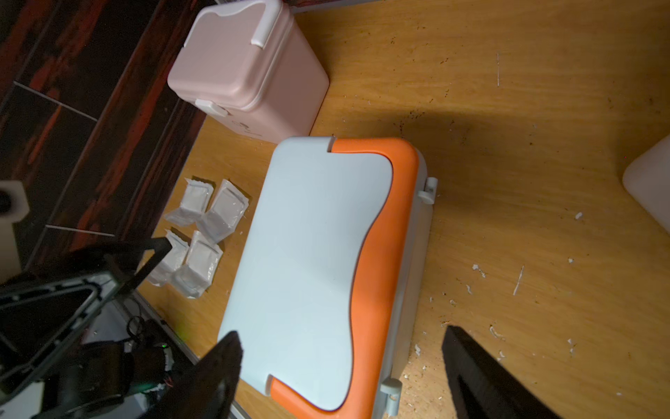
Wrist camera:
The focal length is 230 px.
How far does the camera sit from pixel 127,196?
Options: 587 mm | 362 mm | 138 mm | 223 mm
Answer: 587 mm
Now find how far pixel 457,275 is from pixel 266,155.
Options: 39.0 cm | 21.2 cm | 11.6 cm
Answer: 39.0 cm
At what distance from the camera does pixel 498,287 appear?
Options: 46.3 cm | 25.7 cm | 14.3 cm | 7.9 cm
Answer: 25.7 cm
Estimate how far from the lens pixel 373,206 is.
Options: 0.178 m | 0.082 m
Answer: 0.178 m
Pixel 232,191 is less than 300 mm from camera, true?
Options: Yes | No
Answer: No
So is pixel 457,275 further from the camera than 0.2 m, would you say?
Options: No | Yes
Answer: Yes
